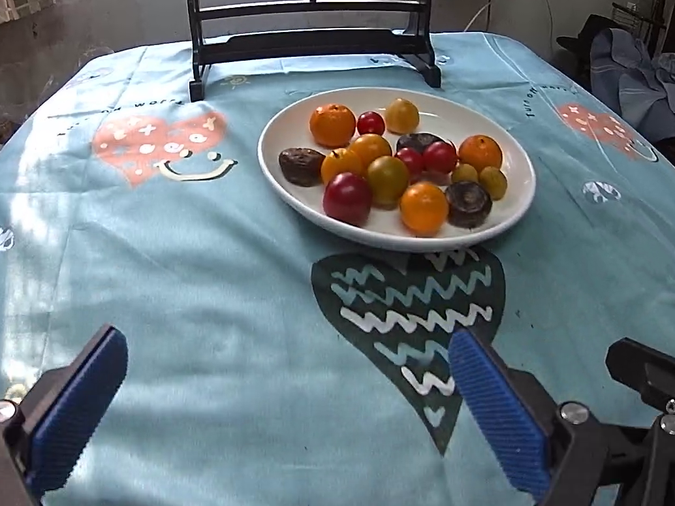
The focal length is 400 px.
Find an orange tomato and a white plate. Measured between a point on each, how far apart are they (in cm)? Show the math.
Orange tomato: pixel (331, 125), depth ≈ 38.5 cm
White plate: pixel (448, 119), depth ≈ 42.3 cm
Gap in the image plane ≈ 14.1 cm
Depth gap = 42.3 - 38.5 = 3.8 cm
Total distance = √(gap in the image plane² + depth gap²) = √(14.1² + 3.8²) = 14.6 cm
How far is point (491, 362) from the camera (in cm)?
8.9
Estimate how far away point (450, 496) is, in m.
0.16
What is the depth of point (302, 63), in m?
0.61
